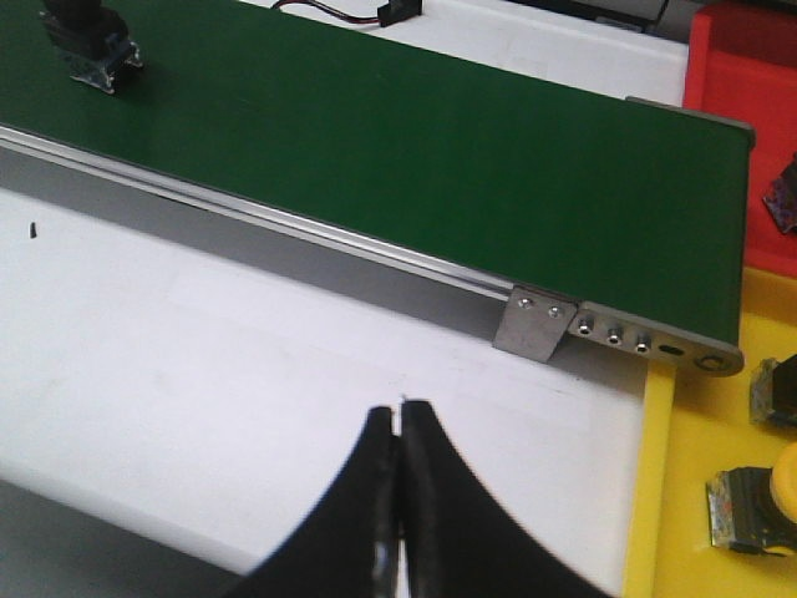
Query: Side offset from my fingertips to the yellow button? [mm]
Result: right by 159
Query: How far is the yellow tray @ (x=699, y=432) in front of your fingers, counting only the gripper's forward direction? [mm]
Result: 195
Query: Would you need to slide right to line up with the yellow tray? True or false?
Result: true
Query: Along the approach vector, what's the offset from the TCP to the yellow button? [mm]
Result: 117
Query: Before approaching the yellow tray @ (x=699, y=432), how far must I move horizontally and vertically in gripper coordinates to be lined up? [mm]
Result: right by 164, then down by 126
